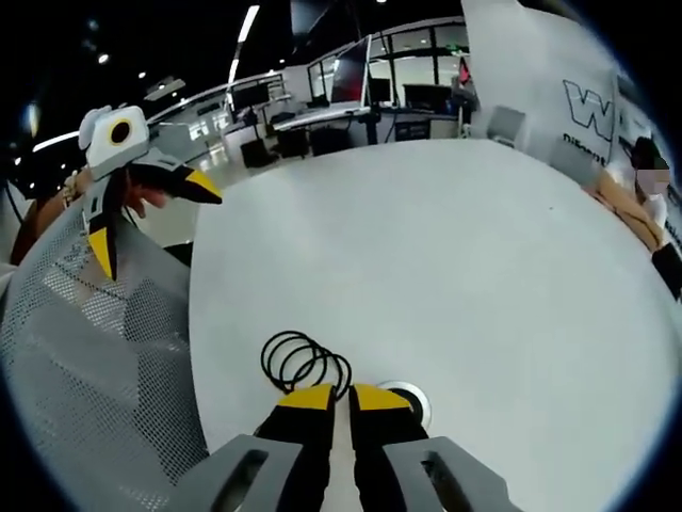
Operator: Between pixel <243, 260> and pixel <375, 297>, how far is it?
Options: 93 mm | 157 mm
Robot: 157 mm
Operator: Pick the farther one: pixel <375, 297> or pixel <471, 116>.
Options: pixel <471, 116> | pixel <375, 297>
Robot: pixel <471, 116>
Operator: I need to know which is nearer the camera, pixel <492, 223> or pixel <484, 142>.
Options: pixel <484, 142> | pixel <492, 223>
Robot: pixel <492, 223>
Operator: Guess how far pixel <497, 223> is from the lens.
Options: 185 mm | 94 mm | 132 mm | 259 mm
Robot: 259 mm
